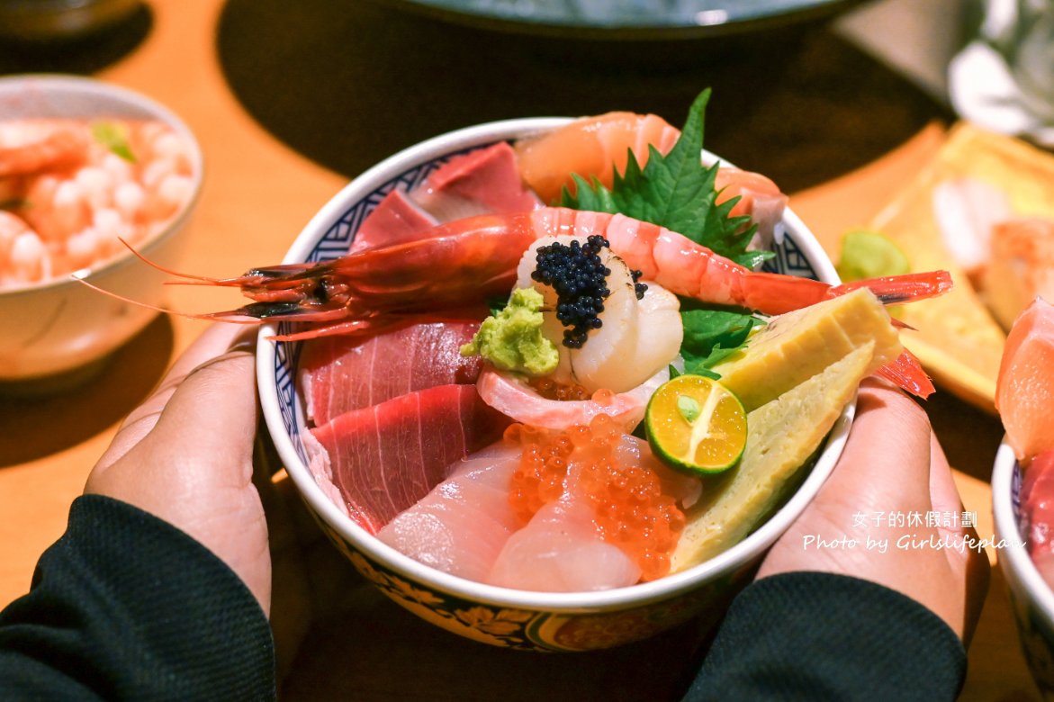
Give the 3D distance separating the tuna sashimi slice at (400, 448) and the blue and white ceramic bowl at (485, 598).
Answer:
About 6.1cm.
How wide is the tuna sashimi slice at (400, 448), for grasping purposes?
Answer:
About 2.9cm.
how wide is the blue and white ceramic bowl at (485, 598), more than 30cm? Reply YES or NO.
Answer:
NO.
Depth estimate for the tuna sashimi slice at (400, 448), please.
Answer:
About 33.2cm.
